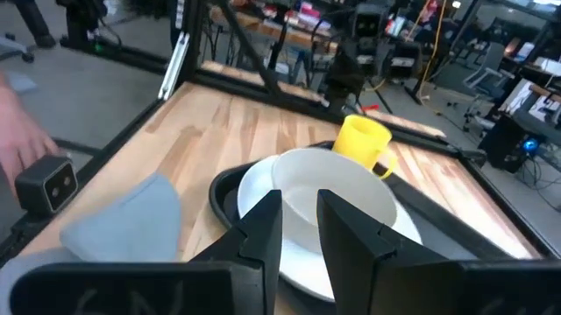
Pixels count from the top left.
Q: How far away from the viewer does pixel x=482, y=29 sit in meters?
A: 3.62 m, roughly.
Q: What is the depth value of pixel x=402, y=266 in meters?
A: Roughly 0.05 m from the viewpoint.
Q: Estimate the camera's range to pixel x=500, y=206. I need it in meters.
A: It's roughly 0.60 m from the lens.
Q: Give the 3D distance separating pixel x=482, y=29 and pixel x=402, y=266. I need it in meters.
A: They're about 4.69 m apart.
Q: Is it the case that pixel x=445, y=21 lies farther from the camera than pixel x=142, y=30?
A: Yes.
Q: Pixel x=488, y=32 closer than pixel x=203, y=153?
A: No.
